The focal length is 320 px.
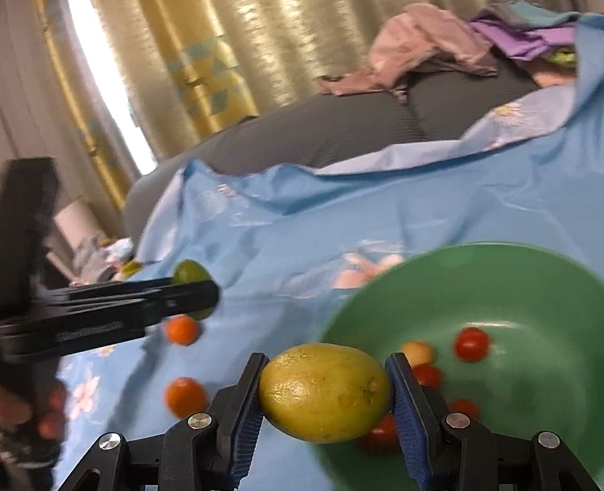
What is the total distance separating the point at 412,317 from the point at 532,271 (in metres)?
0.105

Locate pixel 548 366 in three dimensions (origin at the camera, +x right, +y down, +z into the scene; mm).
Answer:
(181, 85, 168)

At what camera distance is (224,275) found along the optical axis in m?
0.462

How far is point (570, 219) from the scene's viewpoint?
299 mm

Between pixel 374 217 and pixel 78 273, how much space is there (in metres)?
0.841

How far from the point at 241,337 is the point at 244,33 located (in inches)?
38.84

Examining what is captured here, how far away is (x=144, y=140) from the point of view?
1.054m

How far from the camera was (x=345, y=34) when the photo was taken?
0.856 m

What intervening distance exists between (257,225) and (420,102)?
41.3cm

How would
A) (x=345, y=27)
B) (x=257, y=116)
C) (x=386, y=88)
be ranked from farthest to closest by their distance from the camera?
(x=345, y=27) → (x=257, y=116) → (x=386, y=88)

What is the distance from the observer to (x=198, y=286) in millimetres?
195

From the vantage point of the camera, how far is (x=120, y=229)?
4.316ft

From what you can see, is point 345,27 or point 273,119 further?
point 345,27

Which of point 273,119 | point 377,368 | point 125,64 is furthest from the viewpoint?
point 125,64

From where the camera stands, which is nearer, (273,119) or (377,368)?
(377,368)

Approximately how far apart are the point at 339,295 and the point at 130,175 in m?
1.103

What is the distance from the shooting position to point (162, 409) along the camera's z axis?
0.310 m

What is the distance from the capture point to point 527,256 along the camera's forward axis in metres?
0.191

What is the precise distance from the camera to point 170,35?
868 millimetres

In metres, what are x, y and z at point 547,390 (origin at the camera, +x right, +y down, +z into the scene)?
(0.173, 0.099, 0.156)

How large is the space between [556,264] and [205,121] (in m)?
1.124

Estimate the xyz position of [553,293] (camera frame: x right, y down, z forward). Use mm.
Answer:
(180, 30, 174)

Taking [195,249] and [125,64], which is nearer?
[195,249]
